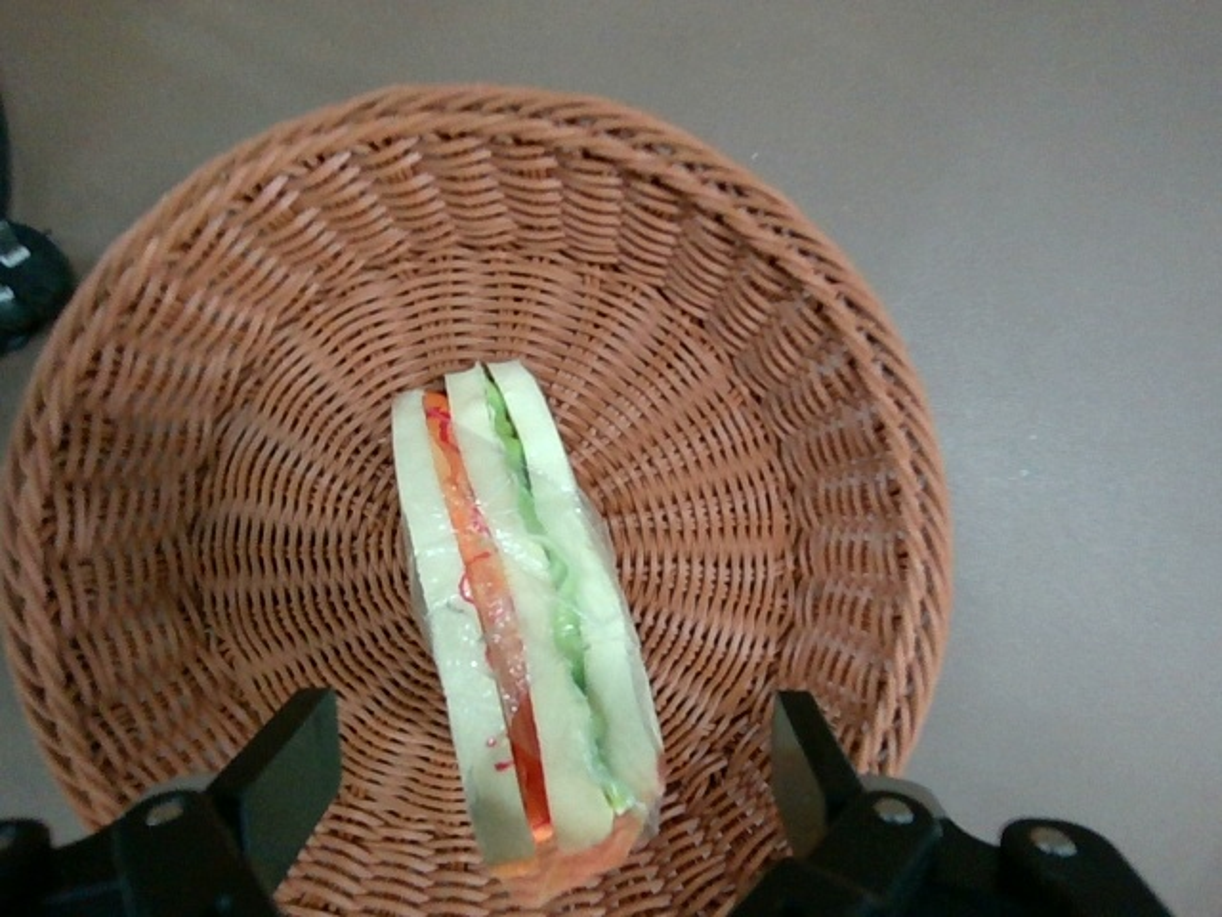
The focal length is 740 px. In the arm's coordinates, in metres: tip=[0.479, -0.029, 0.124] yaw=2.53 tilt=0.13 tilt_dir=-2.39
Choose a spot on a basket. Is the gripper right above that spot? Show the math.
Basket: at (201, 530)
Spot straight below the gripper: (563, 689)
Gap right in the image ≈ -0.134 m
Gap up in the image ≈ 0.028 m
Image right, in the arm's axes = (cos(yaw), sin(yaw)) = (cos(2.53), sin(2.53)) = (-0.819, 0.574)
Image up, in the arm's axes = (-sin(yaw), cos(yaw)) = (-0.574, -0.819)
Move = gap right × image right + gap up × image up = -0.134 × (-0.819, 0.574) + 0.028 × (-0.574, -0.819) = (0.094, -0.100) m
Target = tip + move = (0.479, -0.029) + (0.094, -0.100) = (0.573, -0.129) m
Length of the move = √(0.094² + (-0.100)²) = 0.137 m
Lined up (within 0.02 m)? 0.137 ≥ 0.02, so no
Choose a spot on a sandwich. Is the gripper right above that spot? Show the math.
Sandwich: at (520, 597)
Spot straight below the gripper: (563, 689)
Gap right in the image ≈ -0.012 m
Gap up in the image ≈ 0.019 m
Image right, in the arm's axes = (cos(yaw), sin(yaw)) = (cos(2.53), sin(2.53)) = (-0.819, 0.574)
Image up, in the arm's axes = (-sin(yaw), cos(yaw)) = (-0.574, -0.819)
Move = gap right × image right + gap up × image up = -0.012 × (-0.819, 0.574) + 0.019 × (-0.574, -0.819) = (-0.001, -0.022) m
Target = tip + move = (0.479, -0.029) + (-0.001, -0.022) = (0.478, -0.051) m
Length of the move = √((-0.001)² + (-0.022)²) = 0.022 m
Lined up (within 0.02 m)? 0.022 ≥ 0.02, so no
